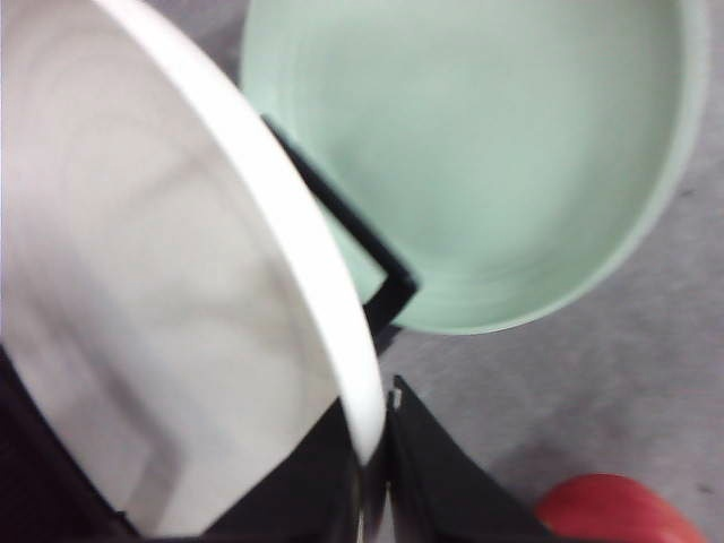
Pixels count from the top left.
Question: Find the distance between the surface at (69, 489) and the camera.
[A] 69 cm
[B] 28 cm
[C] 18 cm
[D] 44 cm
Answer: C

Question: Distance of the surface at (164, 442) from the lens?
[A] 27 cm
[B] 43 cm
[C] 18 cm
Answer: C

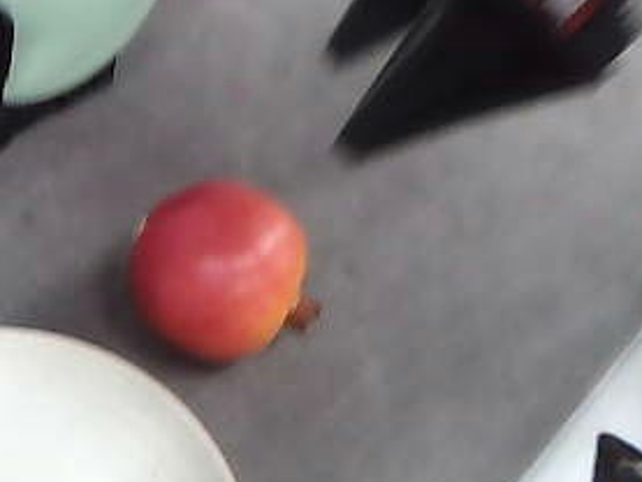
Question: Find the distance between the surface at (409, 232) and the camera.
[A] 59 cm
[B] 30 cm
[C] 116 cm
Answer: A

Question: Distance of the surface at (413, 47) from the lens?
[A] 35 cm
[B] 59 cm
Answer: A

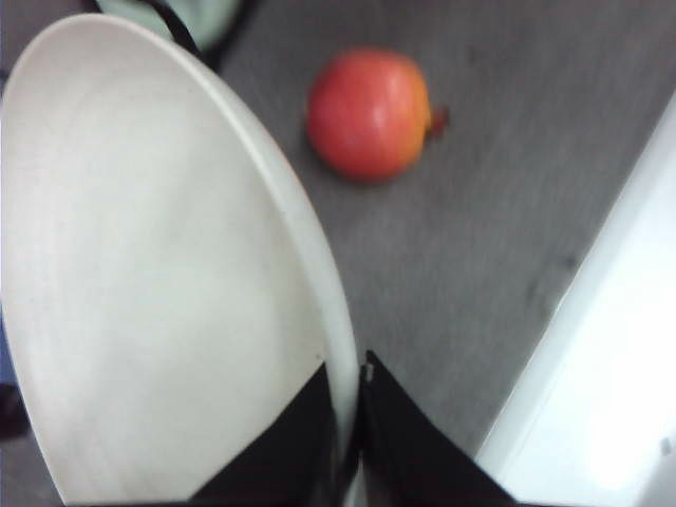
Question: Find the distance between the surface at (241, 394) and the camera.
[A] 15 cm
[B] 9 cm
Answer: A

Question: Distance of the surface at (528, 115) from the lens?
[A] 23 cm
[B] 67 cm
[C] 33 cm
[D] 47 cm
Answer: C

